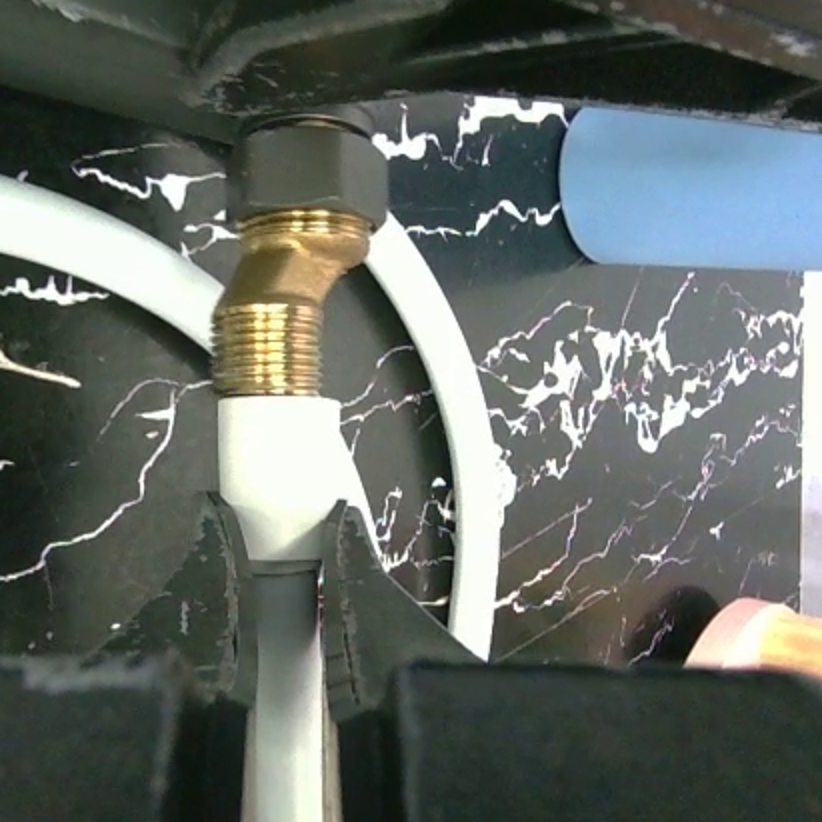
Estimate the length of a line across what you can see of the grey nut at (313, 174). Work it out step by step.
Real span ~ 2.7 cm
Endpoints: (231, 171), (386, 178)
Span in the image = sqrt((386 - 231)**2 + (178 - 171)**2) = 155 px
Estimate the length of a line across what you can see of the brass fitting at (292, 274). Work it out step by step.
Real span ~ 3.2 cm
Endpoints: (257, 394), (312, 210)
Span in the image = sqrt((312 - 257)**2 + (394 - 210)**2) = 192 px
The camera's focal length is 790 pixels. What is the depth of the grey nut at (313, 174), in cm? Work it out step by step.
Depth = focal length * real span / span in the image = 790 * 2.7 / 155 = 13.8 cm
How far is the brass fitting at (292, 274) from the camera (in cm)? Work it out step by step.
Depth = focal length * real span / span in the image = 790 * 3.2 / 192 = 13.2 cm
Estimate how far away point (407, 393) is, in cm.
23.7
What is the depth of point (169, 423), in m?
0.18
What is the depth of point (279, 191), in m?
0.13
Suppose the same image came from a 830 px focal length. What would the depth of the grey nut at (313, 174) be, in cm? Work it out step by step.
Depth = focal length * real span / span in the image = 830 * 2.7 / 155 = 14.5 cm
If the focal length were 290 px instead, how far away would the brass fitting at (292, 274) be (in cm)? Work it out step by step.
Depth = focal length * real span / span in the image = 290 * 3.2 / 192 = 4.8 cm
